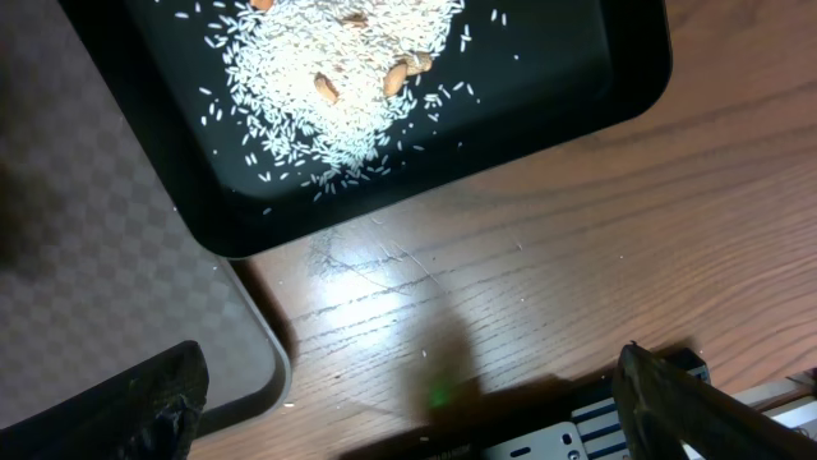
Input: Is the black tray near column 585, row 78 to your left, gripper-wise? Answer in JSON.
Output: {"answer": false}
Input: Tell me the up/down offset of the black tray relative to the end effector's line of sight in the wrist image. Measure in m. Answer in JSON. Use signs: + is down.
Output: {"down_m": -0.050}
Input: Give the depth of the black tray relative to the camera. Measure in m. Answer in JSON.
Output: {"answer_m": 0.248}
